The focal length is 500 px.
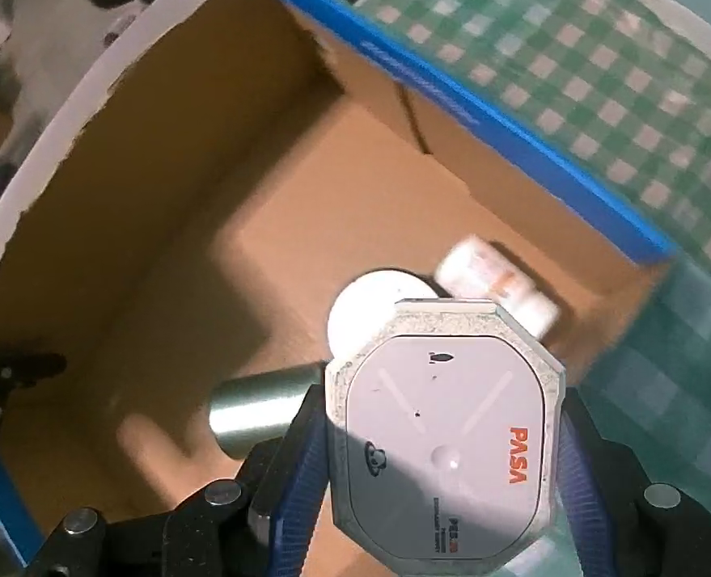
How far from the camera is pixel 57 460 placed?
0.27 metres

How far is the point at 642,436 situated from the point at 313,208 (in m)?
0.22

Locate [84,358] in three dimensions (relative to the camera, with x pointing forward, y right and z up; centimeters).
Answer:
(31.4, -19.4, -4.9)

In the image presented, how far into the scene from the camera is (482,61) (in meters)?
0.64

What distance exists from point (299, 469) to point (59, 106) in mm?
1745

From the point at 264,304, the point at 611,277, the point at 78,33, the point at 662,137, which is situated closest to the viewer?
the point at 611,277

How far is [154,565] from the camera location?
2.62 inches

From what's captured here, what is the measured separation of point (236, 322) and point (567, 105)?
540 mm

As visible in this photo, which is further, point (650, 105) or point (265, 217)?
point (650, 105)

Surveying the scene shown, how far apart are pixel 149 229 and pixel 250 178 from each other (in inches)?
2.79

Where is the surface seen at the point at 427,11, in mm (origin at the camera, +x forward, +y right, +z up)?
(667, 95, 419)

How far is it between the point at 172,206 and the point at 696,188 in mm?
583

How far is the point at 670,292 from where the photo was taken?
0.23 meters

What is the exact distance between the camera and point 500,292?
220 mm

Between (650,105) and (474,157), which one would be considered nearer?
(474,157)

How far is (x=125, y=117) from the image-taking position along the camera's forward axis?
0.714 feet

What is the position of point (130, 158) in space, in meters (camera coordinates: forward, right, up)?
(0.240, -0.121, 0.066)

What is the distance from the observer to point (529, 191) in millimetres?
186

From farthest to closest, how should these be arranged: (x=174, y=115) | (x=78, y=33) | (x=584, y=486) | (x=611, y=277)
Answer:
(x=78, y=33) > (x=174, y=115) > (x=611, y=277) > (x=584, y=486)

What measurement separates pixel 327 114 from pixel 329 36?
83 mm

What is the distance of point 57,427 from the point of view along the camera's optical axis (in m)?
0.30

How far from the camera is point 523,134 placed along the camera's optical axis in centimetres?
14.9

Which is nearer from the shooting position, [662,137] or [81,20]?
[662,137]
